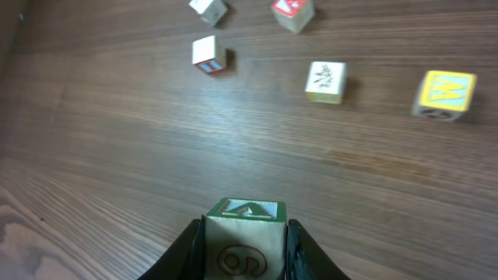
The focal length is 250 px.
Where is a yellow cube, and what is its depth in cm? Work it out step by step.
Position in the image: (443, 99)
Opposite edges: (440, 119), (448, 71)
Apparent size = sqrt((448 - 440)^2 + (119 - 71)^2) = 49 px
Physical size: about 3.8 cm
Depth = focal length * physical size / apparent size = 250 * 3.8 / 49 = 19.4 cm
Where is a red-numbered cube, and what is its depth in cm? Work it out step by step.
Position in the image: (208, 51)
Opposite edges: (203, 38), (214, 72)
Apparent size = sqrt((214 - 203)^2 + (72 - 38)^2) = 36 px
Physical size: about 4.2 cm
Depth = focal length * physical size / apparent size = 250 * 4.2 / 36 = 29.2 cm
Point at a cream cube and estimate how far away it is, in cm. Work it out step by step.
Position in the image: (325, 85)
Opposite edges: (324, 101), (328, 62)
Apparent size = sqrt((328 - 324)^2 + (101 - 62)^2) = 39 px
Physical size: about 3.7 cm
Depth = focal length * physical size / apparent size = 250 * 3.7 / 39 = 23.7 cm
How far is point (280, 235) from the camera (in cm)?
8.4
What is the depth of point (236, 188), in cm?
27.9
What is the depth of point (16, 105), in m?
0.514
